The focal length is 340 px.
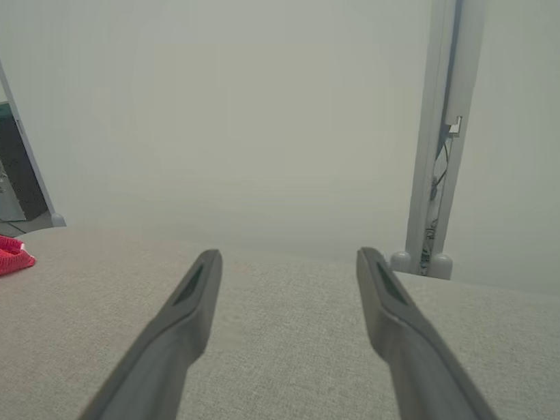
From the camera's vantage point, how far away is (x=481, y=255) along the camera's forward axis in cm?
61.8

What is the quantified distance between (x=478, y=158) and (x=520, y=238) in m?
0.166

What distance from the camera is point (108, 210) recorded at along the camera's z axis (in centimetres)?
91.0

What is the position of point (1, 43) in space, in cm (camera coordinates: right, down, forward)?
(-65.9, -39.4, 80.0)

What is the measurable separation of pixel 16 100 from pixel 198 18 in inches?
22.21

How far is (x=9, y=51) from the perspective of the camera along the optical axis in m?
0.802

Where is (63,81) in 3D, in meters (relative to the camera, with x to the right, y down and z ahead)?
(-0.501, -0.296, 0.790)

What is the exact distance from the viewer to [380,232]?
0.669 metres

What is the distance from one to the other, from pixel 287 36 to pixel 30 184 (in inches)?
64.24

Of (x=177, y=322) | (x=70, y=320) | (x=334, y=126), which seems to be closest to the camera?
(x=177, y=322)

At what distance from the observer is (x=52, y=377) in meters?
0.261

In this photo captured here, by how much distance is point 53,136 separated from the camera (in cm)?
87.0

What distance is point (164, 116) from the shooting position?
739 millimetres

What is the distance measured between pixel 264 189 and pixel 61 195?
2.060ft

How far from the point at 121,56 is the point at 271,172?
1.297 ft

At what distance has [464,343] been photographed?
27.5 centimetres

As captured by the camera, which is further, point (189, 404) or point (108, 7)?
point (108, 7)

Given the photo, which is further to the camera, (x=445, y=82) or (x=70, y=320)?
(x=445, y=82)

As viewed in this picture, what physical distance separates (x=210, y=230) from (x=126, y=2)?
493 mm

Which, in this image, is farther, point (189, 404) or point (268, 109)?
point (268, 109)

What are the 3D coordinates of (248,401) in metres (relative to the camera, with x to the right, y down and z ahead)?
(-0.023, 0.135, 0.230)

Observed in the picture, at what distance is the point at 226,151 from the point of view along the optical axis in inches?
28.31

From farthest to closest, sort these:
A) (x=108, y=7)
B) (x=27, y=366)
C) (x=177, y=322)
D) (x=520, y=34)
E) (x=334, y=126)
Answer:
(x=108, y=7), (x=334, y=126), (x=520, y=34), (x=27, y=366), (x=177, y=322)
